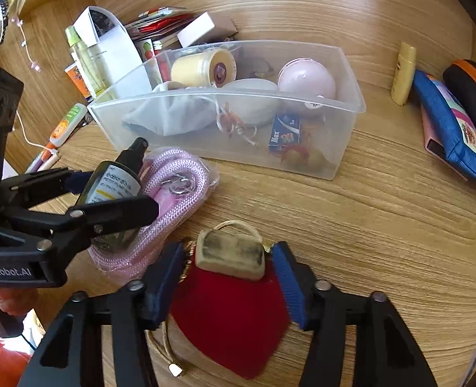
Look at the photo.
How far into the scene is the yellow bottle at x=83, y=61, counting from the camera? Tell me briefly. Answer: 0.233 m, roughly.
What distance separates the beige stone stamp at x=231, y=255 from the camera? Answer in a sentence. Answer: The depth is 0.112 m.
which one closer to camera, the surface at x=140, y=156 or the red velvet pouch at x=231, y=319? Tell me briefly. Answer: Closer: the red velvet pouch at x=231, y=319
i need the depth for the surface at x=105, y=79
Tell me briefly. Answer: 0.302 m or so.
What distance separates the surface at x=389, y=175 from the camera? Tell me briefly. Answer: Roughly 0.149 m.
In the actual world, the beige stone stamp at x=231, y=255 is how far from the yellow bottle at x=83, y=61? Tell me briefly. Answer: Close to 0.424 m.
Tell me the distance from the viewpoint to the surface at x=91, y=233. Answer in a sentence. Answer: I'd say 0.079 m.
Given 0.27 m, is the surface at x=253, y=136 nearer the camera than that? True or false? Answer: True.
